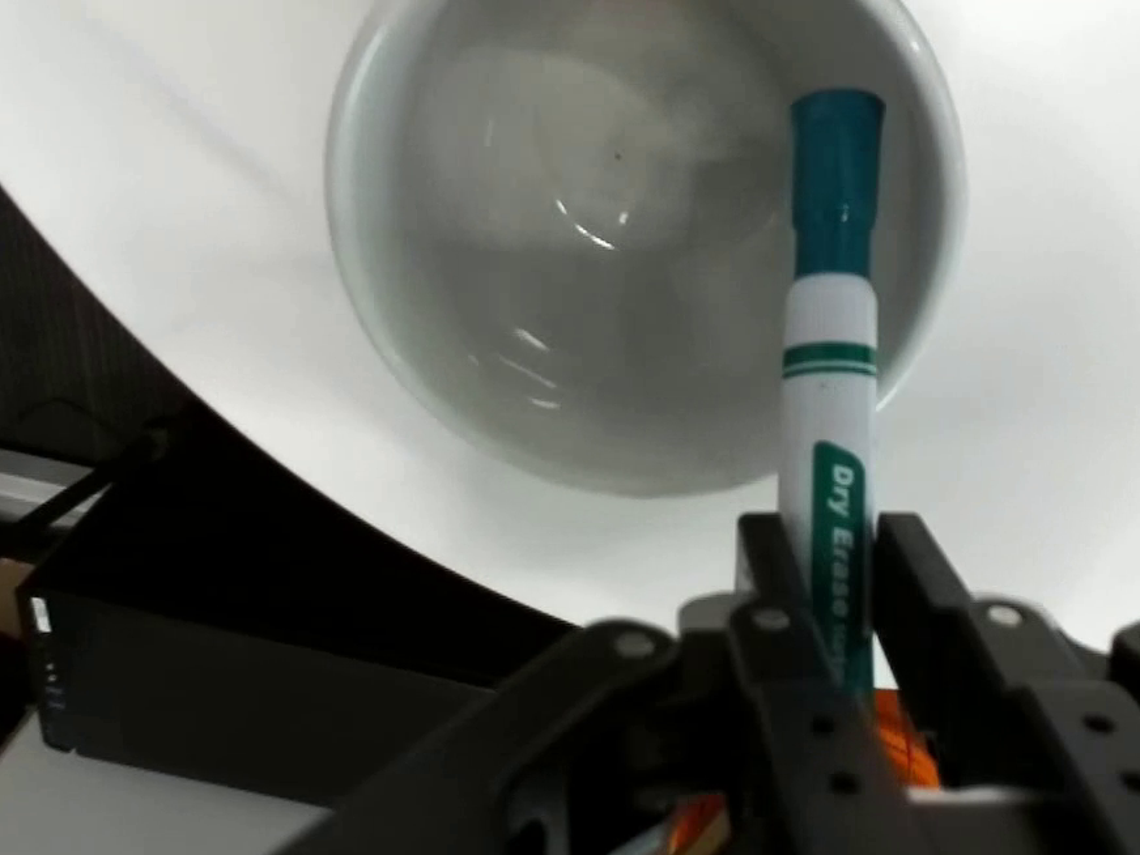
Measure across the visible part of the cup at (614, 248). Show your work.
Real size ≈ 11.7 cm
Endpoints: (335, 248), (953, 248)
Size in the image = 953 - 335 = 618 px
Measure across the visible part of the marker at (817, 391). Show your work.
Real size ≈ 1.7 cm
Endpoints: (782, 391), (876, 393)
Size in the image = √((876 - 782)² + (393 - 391)²) = 94 px
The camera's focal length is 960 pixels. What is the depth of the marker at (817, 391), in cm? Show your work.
Distance = focal length × real size / size in the image = 960 × 1.7 / 94 = 17.4 cm
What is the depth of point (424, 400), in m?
0.205
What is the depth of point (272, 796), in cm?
92.1
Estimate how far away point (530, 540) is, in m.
0.348
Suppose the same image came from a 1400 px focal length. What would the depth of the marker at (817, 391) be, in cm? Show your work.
Distance = focal length × real size / size in the image = 1400 × 1.7 / 94 = 25.3 cm
